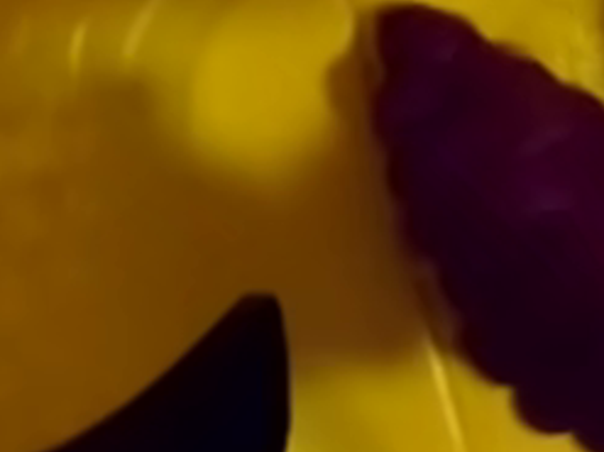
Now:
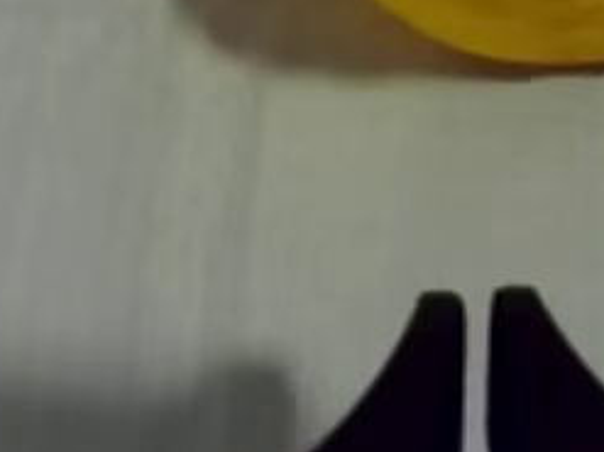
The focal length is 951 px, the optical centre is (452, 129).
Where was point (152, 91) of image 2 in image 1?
out of view
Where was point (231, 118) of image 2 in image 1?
out of view
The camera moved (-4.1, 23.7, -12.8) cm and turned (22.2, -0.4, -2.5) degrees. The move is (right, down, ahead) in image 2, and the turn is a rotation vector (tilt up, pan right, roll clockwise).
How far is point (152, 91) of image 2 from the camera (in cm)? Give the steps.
In image 1: out of view, so can't triangulate
Estimated depth ≈ 29.4 cm
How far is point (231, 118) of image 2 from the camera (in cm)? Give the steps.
In image 1: out of view, so can't triangulate
Estimated depth ≈ 29.1 cm
